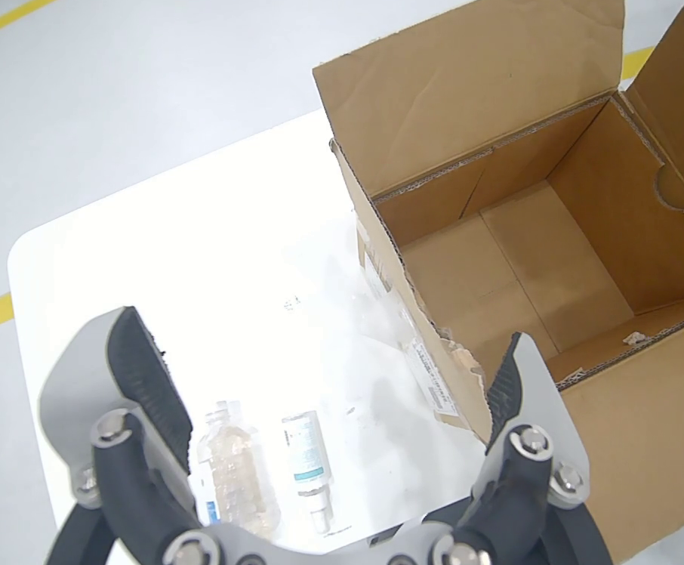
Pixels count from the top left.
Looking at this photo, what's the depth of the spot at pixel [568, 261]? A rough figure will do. Looks like 19 inches.
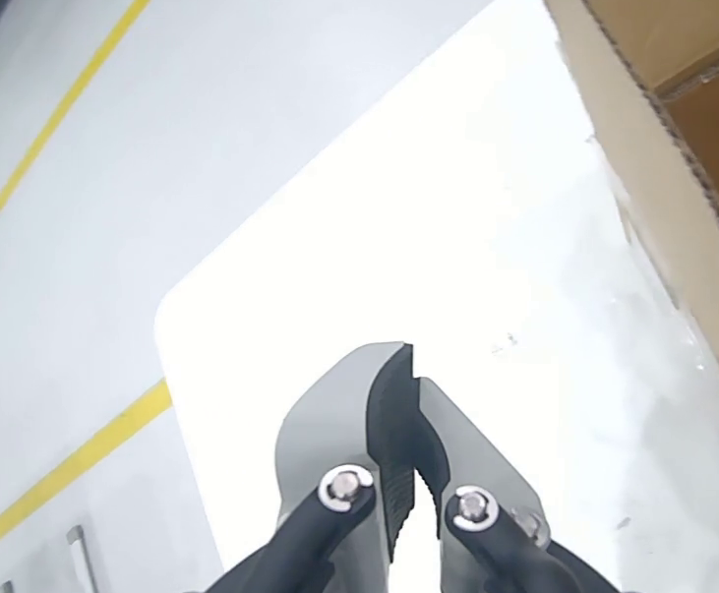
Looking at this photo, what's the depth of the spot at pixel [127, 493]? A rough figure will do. Looks like 65 inches.
